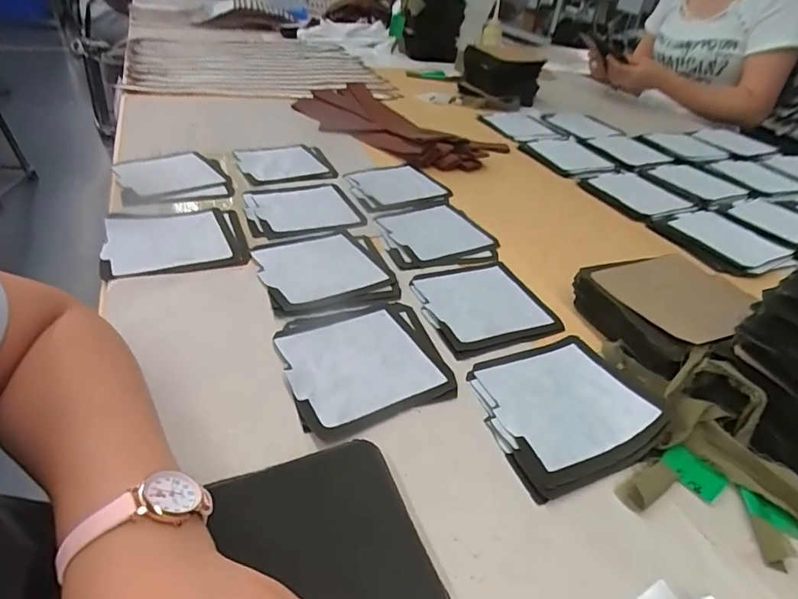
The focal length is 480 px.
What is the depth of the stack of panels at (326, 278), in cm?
52.7
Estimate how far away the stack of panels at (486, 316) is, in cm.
51.2
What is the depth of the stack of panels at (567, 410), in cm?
40.0
